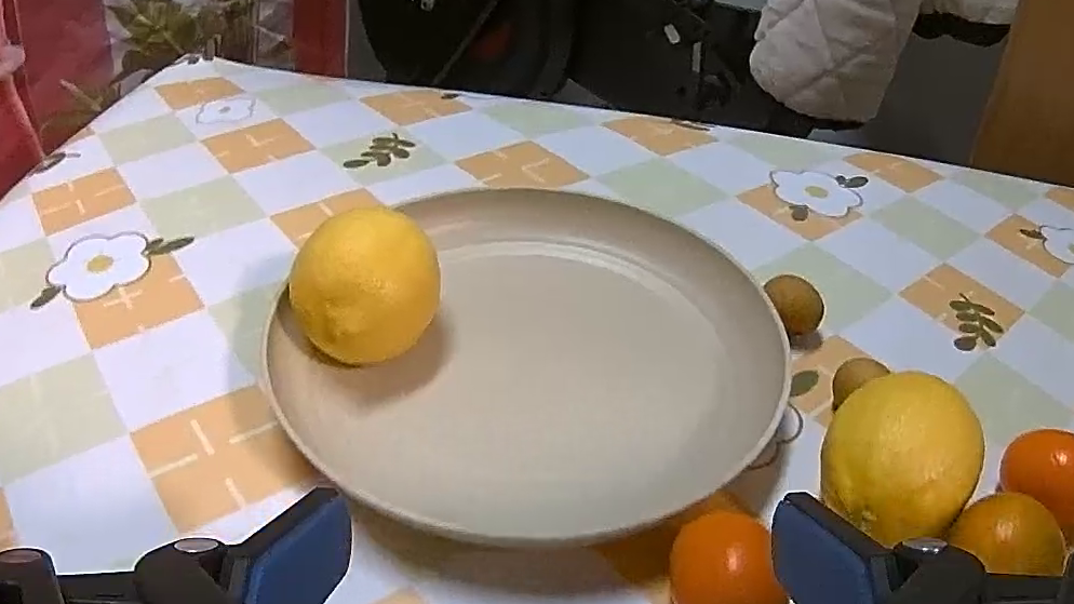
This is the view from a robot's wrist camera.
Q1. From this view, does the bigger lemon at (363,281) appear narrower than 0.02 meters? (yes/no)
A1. No.

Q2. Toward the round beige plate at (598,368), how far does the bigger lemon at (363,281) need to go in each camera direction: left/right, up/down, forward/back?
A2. Right 0.083 meters, down 0.033 meters, forward 0.038 meters.

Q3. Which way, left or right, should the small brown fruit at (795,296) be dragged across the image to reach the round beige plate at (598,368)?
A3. Left.

